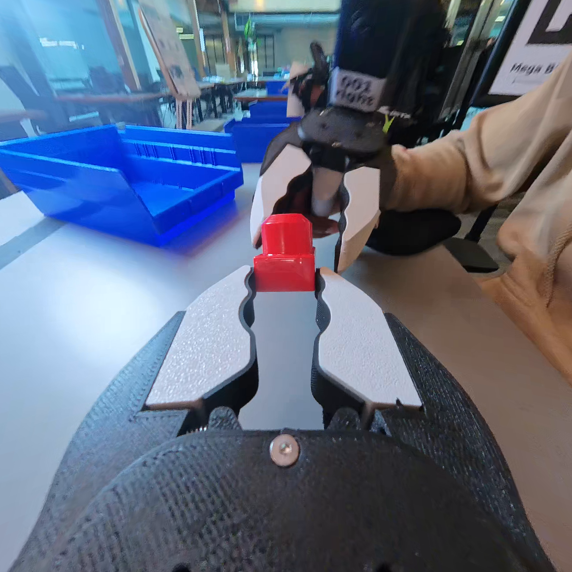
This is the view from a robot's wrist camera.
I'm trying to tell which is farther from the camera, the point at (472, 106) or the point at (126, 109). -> the point at (126, 109)
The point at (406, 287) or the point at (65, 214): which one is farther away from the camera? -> the point at (65, 214)
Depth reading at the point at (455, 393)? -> around 0.07 m
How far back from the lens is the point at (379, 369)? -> around 0.07 m
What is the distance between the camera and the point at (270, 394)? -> around 0.18 m
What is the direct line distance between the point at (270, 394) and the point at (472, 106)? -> around 0.68 m
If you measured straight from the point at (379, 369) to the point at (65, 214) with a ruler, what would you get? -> around 0.49 m
